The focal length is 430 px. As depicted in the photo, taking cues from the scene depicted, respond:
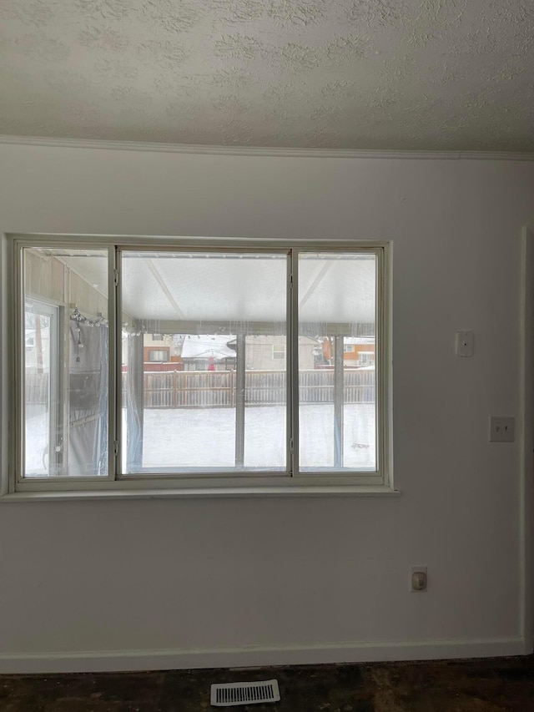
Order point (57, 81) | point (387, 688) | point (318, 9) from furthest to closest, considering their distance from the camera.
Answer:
point (387, 688) > point (57, 81) > point (318, 9)

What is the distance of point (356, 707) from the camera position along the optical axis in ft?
6.15

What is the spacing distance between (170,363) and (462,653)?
211 centimetres

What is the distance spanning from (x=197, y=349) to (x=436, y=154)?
1591mm

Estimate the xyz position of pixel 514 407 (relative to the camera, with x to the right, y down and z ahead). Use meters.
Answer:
(1.29, 0.27, 2.22)

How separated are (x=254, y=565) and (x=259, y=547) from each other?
0.10 metres

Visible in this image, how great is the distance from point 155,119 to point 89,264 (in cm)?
79

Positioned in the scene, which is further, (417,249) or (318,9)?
(417,249)

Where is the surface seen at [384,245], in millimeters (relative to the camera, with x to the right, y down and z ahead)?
(620, -582, 2252)

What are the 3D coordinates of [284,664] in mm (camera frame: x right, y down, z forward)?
(89, 1533, 2115)

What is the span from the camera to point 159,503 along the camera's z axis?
2131 mm

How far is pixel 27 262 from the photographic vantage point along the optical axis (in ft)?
7.19

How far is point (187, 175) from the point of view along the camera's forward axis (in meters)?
2.14

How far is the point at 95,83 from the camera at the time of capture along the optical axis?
1633 mm

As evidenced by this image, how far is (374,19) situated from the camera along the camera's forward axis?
4.28 ft

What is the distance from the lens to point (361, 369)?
2.29 meters

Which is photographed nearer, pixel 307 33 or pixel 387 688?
pixel 307 33

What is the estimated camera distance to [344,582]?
85.5 inches

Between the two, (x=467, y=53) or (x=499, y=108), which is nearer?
(x=467, y=53)

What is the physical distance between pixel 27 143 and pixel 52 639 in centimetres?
242

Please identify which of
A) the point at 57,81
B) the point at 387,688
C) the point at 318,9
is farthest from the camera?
the point at 387,688

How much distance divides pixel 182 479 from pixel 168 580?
490 millimetres

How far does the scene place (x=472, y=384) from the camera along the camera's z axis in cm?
221
